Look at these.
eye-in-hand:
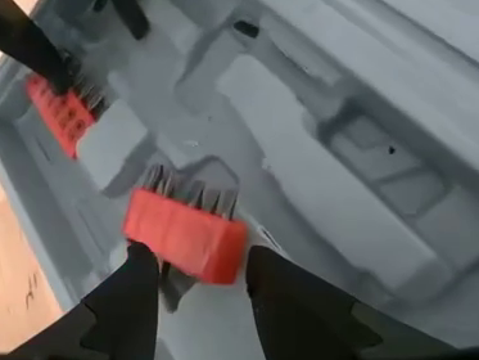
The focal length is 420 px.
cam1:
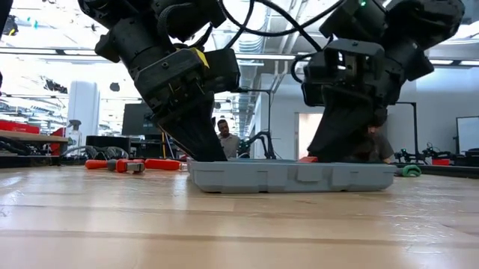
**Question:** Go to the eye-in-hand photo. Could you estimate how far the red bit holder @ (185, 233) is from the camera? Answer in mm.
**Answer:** Roughly 126 millimeters.

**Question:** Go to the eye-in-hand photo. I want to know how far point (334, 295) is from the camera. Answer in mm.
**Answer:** The depth is 81 millimeters.

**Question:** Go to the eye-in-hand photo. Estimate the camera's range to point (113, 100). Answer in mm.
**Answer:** Point (113, 100) sits about 157 millimeters away.

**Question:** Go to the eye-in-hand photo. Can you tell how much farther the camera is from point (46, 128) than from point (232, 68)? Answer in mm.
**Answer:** 34 millimeters.

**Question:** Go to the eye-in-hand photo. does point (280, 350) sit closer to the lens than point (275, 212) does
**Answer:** yes

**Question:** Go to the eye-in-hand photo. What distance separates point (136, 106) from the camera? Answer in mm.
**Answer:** That's 153 millimeters.

